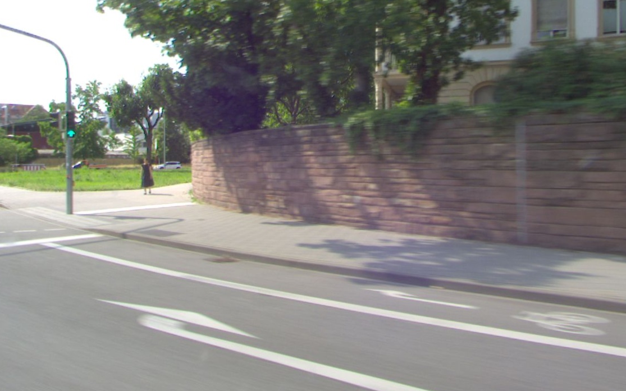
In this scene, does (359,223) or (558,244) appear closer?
(558,244)

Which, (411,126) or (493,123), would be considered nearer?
(493,123)

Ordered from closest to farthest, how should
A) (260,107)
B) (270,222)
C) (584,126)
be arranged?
(584,126) < (270,222) < (260,107)

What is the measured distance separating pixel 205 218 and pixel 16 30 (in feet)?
25.0

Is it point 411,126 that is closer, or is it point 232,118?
point 411,126

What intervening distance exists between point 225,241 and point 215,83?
21.7ft

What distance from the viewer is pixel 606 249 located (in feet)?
30.7

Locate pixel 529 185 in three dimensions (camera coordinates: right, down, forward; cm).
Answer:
(381, -17, 998)

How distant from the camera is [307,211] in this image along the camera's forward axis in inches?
550

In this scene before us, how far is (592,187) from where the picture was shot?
9.39 m

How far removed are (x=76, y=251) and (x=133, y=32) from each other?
501cm

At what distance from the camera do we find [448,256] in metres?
9.15

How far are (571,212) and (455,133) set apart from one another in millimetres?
2474

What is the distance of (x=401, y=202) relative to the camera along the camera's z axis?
11.8 m

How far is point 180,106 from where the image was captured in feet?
57.7

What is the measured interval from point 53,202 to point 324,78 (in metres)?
13.3

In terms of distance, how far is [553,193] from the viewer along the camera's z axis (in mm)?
9755

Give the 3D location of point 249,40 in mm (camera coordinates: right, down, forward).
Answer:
(-2108, -4934, 17906)

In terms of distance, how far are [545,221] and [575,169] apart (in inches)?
39.6

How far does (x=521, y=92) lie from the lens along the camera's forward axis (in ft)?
34.5

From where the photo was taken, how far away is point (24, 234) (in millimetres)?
11991

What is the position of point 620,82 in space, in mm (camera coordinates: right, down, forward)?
(5073, -1813, 9301)

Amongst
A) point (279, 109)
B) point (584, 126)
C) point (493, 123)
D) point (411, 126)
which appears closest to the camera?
point (584, 126)
